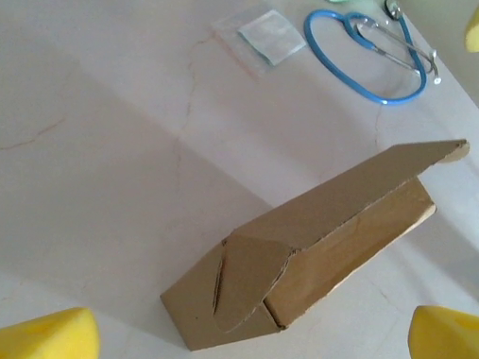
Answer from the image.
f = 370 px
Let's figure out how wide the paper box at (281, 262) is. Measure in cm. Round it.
Close to 5 cm.
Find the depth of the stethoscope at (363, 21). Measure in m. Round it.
Around 0.60 m.
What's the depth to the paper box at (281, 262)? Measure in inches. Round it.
Roughly 6 in from the viewpoint.
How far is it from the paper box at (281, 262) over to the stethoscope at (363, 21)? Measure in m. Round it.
roughly 0.57 m
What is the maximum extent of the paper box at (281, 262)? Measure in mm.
About 226 mm.
